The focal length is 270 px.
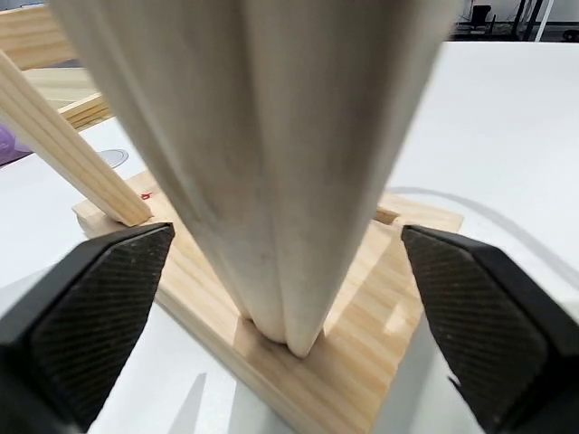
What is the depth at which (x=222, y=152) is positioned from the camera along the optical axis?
41mm

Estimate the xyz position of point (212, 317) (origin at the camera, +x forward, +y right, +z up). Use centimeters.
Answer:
(13.4, -3.8, -4.5)

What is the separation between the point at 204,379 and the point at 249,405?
0.027 m

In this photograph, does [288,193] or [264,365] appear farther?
[264,365]

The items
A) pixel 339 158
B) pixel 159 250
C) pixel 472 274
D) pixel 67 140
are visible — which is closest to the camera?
pixel 339 158

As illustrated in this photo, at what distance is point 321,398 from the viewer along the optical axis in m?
0.103

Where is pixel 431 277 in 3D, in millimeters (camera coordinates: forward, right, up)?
(82, 43, -15)

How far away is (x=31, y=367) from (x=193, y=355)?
116 millimetres

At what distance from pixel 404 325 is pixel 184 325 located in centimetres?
12.1

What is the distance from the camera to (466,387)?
6.4cm

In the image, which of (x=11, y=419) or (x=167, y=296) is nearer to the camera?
(x=11, y=419)

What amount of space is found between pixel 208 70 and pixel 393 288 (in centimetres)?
13.6

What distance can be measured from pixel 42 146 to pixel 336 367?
0.175 m

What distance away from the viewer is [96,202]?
161mm

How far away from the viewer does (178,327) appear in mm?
163

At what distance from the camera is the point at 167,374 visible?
143mm

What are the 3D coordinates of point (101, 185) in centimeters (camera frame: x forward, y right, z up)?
(15.1, -10.3, 2.2)

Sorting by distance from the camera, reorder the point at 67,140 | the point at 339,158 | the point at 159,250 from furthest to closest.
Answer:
the point at 67,140, the point at 159,250, the point at 339,158

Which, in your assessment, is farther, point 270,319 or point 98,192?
point 98,192

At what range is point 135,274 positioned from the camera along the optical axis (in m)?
0.076

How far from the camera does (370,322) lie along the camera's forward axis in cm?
12.8

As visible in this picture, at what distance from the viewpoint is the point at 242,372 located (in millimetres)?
131

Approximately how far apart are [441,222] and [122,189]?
18.6 centimetres
